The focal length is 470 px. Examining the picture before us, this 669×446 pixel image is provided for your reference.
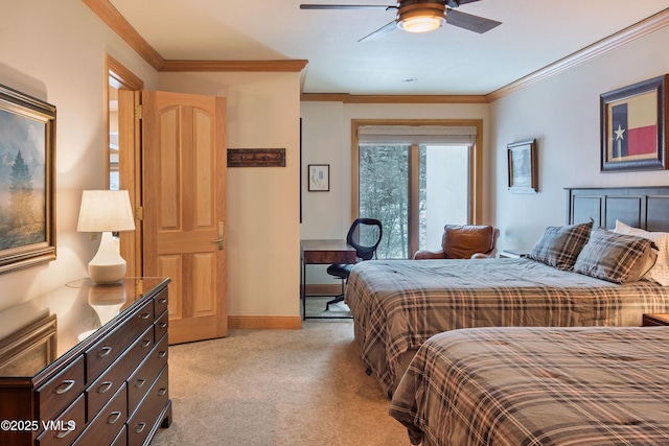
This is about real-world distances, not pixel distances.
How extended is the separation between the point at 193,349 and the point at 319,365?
113cm

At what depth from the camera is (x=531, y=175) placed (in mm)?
5125

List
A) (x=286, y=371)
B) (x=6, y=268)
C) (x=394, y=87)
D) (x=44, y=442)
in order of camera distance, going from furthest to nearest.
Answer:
(x=394, y=87) → (x=286, y=371) → (x=6, y=268) → (x=44, y=442)

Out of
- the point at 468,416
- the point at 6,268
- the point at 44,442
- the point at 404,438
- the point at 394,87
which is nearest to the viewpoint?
the point at 44,442

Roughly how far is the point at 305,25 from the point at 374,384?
8.70 feet

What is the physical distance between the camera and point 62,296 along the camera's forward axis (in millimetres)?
2301

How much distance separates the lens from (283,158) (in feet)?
14.9

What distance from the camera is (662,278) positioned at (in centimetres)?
309

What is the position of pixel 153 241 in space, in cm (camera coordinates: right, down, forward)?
(-152, 16, 396)

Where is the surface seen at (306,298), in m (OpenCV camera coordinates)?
(-0.35, 0.95, 5.96)

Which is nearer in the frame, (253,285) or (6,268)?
(6,268)

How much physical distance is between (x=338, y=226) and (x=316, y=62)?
2265mm

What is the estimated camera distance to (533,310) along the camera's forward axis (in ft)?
9.52

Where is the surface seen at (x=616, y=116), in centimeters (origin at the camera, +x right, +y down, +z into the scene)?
(229, -87, 385)

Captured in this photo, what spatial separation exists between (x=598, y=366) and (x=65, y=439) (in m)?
1.72

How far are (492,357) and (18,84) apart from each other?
7.88 feet

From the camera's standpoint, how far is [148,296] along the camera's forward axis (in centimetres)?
231

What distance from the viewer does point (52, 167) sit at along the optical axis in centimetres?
247

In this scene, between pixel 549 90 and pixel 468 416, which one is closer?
pixel 468 416

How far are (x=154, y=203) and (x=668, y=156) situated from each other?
395 cm

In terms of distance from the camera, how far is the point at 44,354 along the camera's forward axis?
55.2 inches

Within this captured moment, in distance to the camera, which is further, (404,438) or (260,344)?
(260,344)

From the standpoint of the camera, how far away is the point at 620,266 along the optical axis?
3.11m
